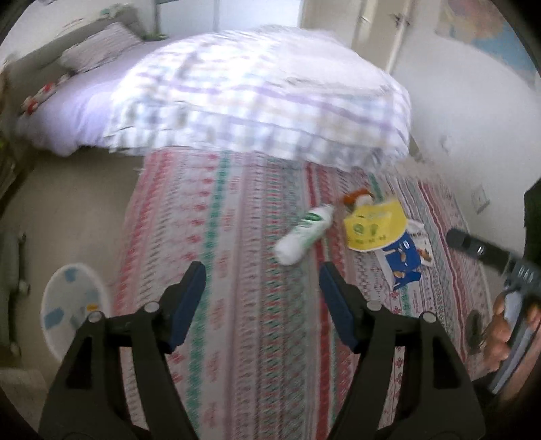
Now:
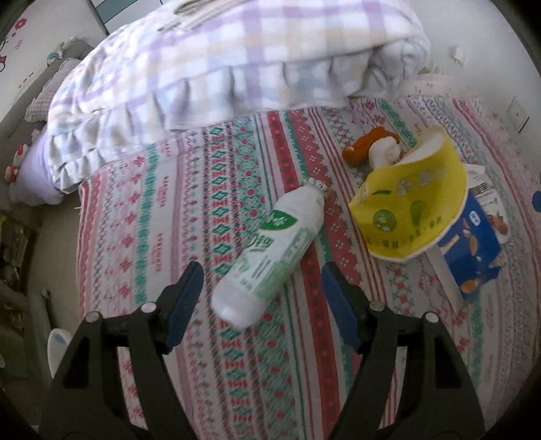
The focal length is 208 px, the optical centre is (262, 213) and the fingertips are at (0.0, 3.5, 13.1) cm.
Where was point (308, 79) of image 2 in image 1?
[337, 152]
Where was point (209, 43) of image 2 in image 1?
[296, 111]
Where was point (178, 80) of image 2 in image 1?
[271, 123]
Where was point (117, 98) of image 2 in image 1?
[217, 107]
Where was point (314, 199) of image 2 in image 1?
[330, 212]
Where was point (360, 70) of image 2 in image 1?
[365, 155]
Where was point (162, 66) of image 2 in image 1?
[262, 107]
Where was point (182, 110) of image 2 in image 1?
[267, 142]
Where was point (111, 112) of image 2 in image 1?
[208, 114]
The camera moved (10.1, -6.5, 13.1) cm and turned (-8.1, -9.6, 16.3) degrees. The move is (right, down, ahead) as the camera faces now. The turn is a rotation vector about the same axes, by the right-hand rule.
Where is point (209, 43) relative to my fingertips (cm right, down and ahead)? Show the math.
In image 1: (296, 111)
Lens distortion: too large to triangulate
Depth by eye: about 14.3 cm
Right of the camera: about -5.0 cm
Down from the camera: about -16.0 cm
From the fingertips = (right, down, depth) - fingertips = (-5.0, -16.0, 14.3) - (0.0, 3.5, 13.1) = (-5.0, -19.5, 1.2) cm
Between the fingers? no
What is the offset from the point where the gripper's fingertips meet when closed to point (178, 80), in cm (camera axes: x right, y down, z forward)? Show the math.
In image 1: (271, 123)
Lens distortion: too large to triangulate
Depth by eye: about 16.3 cm
Right of the camera: about -8.3 cm
Down from the camera: about -13.2 cm
From the fingertips = (right, down, depth) - fingertips = (-8.3, -13.2, 16.3) - (0.0, 3.5, 13.1) = (-8.3, -16.7, 3.2) cm
Between the fingers? no
